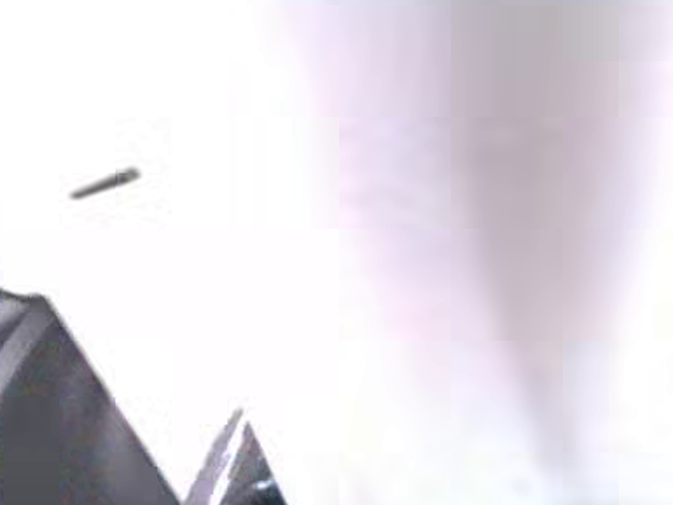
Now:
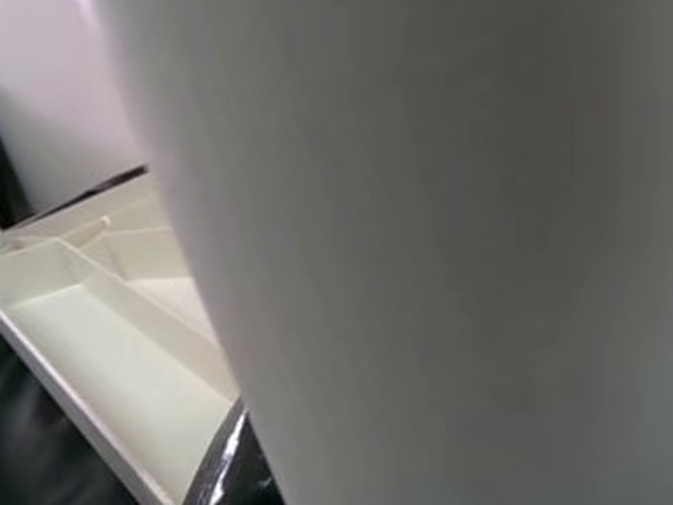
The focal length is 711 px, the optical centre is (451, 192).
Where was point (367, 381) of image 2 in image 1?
out of view
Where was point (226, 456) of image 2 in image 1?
on the gripper
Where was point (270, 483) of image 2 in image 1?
on the gripper
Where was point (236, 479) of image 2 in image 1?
on the gripper
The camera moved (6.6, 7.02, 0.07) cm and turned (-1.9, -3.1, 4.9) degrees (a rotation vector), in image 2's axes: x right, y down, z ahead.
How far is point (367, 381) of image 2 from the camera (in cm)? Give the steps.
In image 1: out of view, so can't triangulate
Estimated depth: about 5.5 cm
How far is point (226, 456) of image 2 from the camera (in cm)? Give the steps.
In image 1: it moves with the camera, so can't triangulate
Estimated depth: about 6.7 cm
